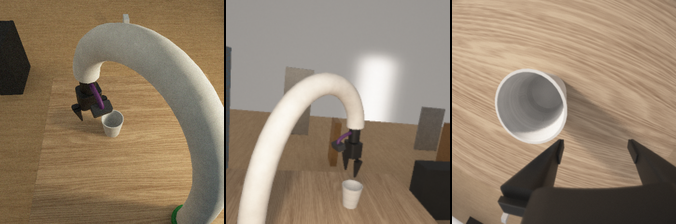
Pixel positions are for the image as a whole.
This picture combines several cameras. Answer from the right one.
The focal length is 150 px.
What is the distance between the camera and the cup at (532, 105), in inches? Approx. 8.4 in.
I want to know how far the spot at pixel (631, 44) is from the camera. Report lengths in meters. Approx. 0.177 m.
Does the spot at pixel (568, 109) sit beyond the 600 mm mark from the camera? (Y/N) N.
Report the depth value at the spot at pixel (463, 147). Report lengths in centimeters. Approx. 30.2 cm.
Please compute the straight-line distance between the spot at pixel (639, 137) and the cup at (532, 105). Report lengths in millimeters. Approx. 186 mm.
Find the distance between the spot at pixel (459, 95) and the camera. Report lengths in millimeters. Approx. 252 mm.
